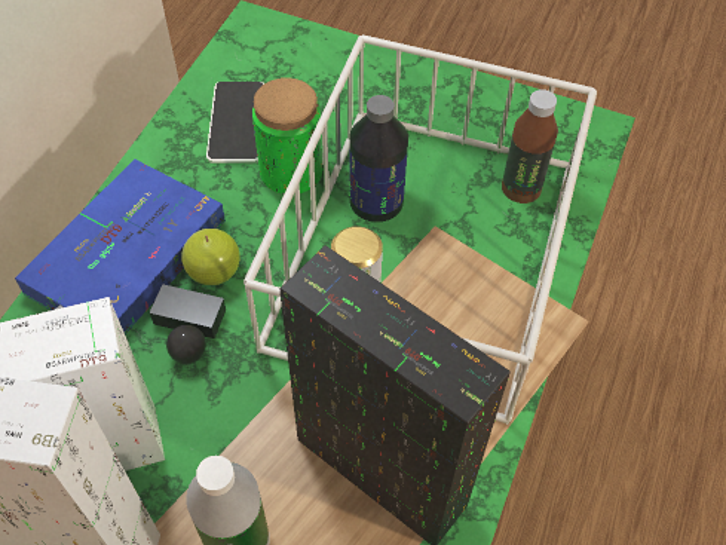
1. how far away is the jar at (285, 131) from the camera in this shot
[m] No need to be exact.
About 1.03 m
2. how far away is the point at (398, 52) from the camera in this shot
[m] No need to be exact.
About 1.08 m
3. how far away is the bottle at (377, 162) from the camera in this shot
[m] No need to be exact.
About 1.01 m
